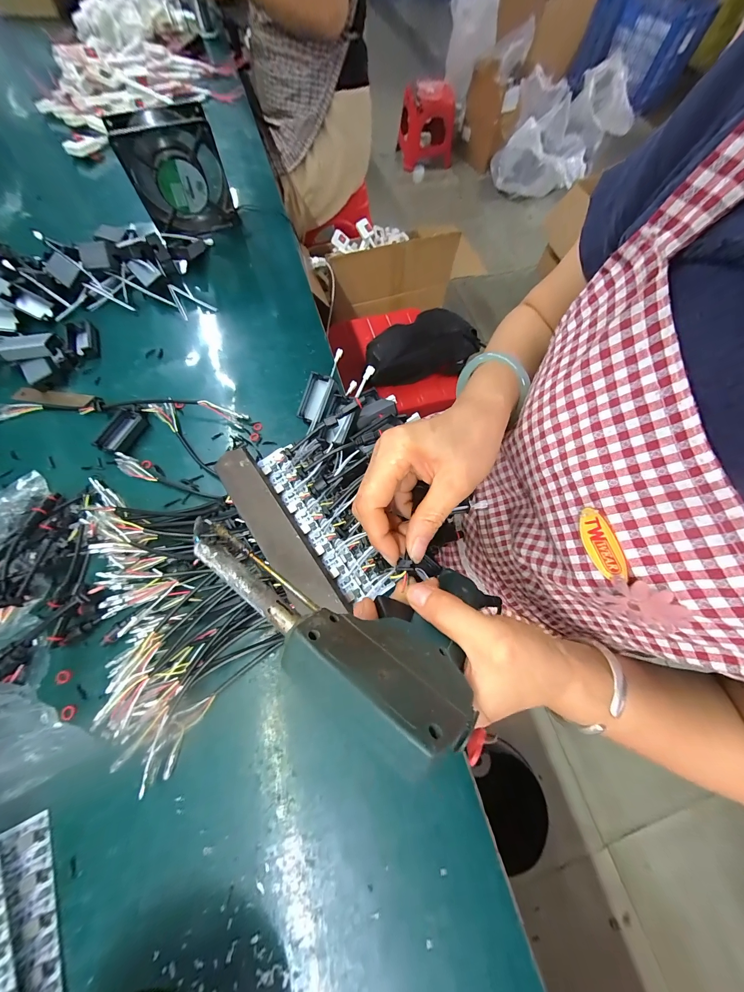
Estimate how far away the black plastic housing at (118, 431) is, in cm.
35.5
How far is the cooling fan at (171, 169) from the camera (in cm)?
42.7
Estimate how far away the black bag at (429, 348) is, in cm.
67.6
